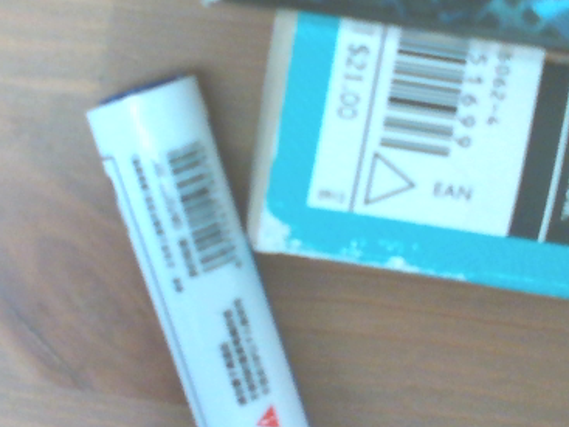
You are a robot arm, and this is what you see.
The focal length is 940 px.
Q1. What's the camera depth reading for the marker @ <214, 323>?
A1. 0.133 meters

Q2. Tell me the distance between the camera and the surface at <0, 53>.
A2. 0.140 meters

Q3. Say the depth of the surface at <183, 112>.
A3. 0.130 meters

